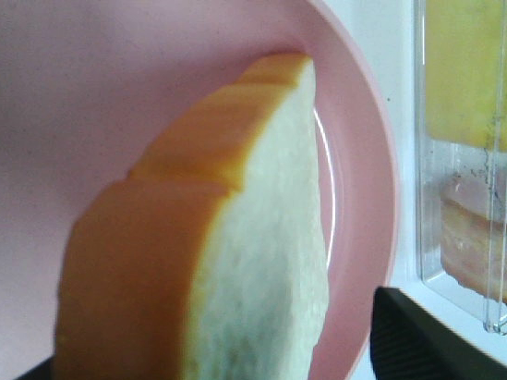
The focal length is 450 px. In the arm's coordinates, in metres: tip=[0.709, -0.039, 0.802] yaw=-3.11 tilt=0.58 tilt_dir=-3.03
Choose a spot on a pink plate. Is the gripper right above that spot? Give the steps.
Pink plate: pixel (77, 80)
Going straight down, the gripper lands at: (170, 243)
Error right in the image ~ -0.027 m
Error up in the image ~ 0.058 m
Image right, in the arm's axes = (cos(yaw), sin(yaw)) = (cos(-3.11), sin(-3.11)) = (-1.000, -0.032)
Image up, in the arm's axes = (-sin(yaw), cos(yaw)) = (0.032, -1.000)
Move = error right * image right + error up * image up = -0.027 * (-1.000, -0.032) + 0.058 * (0.032, -1.000) = (0.029, -0.057) m
Target = tip + move = (0.709, -0.039) + (0.029, -0.057) = (0.738, -0.096) m
Length of the move = sqrt(0.029**2 + (-0.057)**2) = 0.064 m
Lined up (within 0.02 m)? 0.064 >= 0.02, so no
